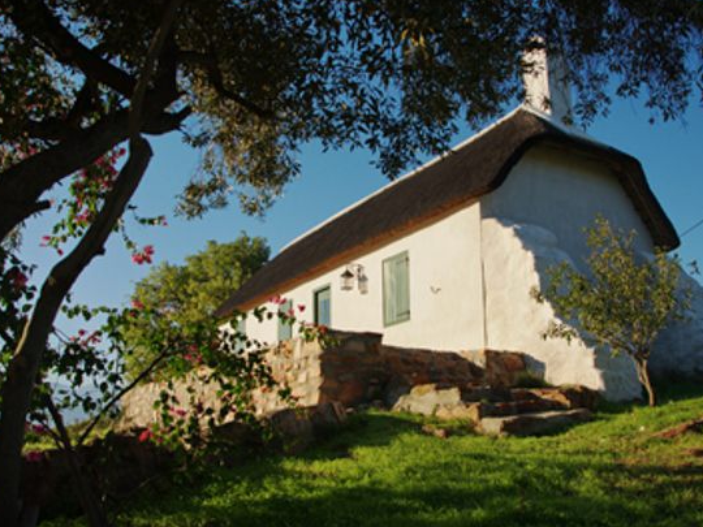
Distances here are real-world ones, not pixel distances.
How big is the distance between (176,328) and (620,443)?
181 inches

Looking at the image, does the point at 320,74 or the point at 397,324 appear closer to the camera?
the point at 320,74

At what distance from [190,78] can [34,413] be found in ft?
12.3

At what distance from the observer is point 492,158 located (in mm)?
12302

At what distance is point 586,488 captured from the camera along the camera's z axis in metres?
5.07

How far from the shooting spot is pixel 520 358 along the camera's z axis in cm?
1110

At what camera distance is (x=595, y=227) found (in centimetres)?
1344

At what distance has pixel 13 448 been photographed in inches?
150

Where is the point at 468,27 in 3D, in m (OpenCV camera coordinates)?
(0.81, -1.64, 4.81)

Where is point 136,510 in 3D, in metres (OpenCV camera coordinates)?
(-1.60, 1.84, 5.19)

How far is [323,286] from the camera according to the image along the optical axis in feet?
53.8

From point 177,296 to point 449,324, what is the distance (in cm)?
749

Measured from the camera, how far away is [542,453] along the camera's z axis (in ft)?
21.2

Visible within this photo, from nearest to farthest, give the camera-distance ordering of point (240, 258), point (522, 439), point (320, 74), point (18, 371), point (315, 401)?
point (18, 371), point (320, 74), point (522, 439), point (315, 401), point (240, 258)

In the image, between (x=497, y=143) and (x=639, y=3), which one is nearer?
(x=639, y=3)

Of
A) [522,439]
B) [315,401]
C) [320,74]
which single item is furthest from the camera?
[315,401]

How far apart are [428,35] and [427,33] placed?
0.78ft

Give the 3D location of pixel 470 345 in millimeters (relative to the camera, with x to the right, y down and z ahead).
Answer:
(2103, 1447, 12179)

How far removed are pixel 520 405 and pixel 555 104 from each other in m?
7.21

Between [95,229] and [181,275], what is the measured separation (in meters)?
25.4

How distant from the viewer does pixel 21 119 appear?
479 centimetres

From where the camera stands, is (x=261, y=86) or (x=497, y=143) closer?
(x=261, y=86)

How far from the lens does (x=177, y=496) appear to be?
555 cm
